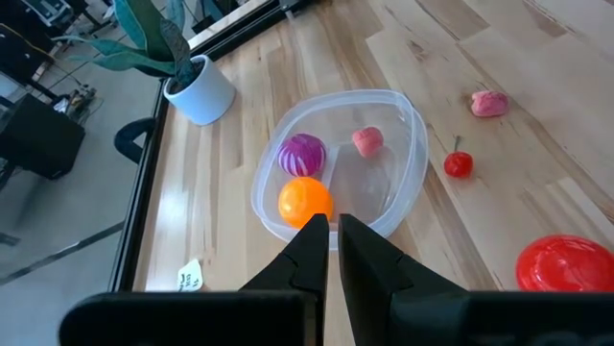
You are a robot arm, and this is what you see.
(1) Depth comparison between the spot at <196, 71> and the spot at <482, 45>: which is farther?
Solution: spot at <196, 71>
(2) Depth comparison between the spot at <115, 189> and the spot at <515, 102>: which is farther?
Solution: spot at <115, 189>
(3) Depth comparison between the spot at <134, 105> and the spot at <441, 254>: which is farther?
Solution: spot at <134, 105>
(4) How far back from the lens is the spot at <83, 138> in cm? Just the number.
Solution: 328.0
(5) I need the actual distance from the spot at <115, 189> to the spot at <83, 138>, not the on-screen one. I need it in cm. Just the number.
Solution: 136.1
